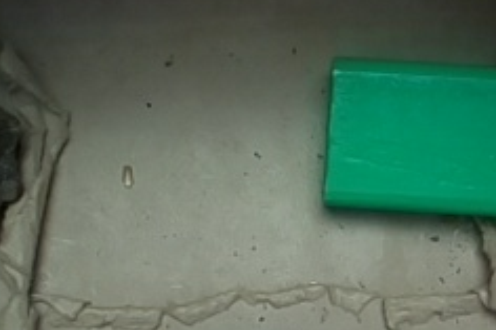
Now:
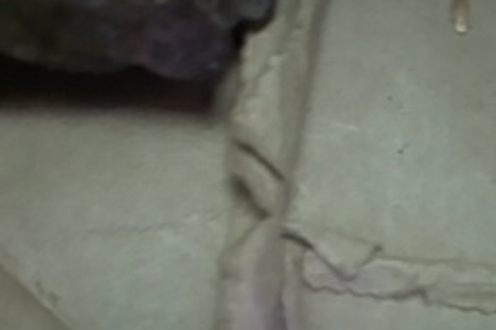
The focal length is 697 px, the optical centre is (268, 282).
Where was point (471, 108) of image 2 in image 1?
[134, 227]
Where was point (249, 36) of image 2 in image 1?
[10, 207]
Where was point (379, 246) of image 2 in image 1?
[88, 302]
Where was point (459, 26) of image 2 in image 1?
[127, 183]
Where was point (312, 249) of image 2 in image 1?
[52, 306]
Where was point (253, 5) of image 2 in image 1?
[8, 195]
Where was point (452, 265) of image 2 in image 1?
[125, 309]
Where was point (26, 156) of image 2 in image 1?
out of view
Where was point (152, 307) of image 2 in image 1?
out of view
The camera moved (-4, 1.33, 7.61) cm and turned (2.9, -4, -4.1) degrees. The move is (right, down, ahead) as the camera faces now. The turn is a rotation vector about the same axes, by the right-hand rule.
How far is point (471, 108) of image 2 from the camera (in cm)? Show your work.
In image 1: (134, 227)
Lens distortion: small
Without the rotation = (134, 227) rotated by (-2.9, 4, 4.1) degrees = (187, 255)
Shift in x = 187 − 471 = -284 px
Pixels from centre = 187 − 268 = -81 px
Depth = (focal length × move right − pixels from centre × move ahead) ÷ shift = (697 × (-4) − (-81) × 7.61) ÷ (-284) = (-2788 − (-616.41)) ÷ (-284) = -2171.59 ÷ (-284) = 7.6 cm
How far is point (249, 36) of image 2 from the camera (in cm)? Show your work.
In image 1: (10, 207)
Lens distortion: small
Without the rotation = (10, 207) rotated by (-2.9, 4, 4.1) degrees = (70, 228)
Shift in y = 228 − 36 = 192 px
Pixels from centre = 228 − 282 = -54 px
Depth = (focal length × move down − pixels from centre × move ahead) ÷ shift = (697 × 1.33 − (-54) × 7.61) ÷ 192 = (927.01 − (-410.94)) ÷ 192 = 1337.95 ÷ 192 = 7.0 cm
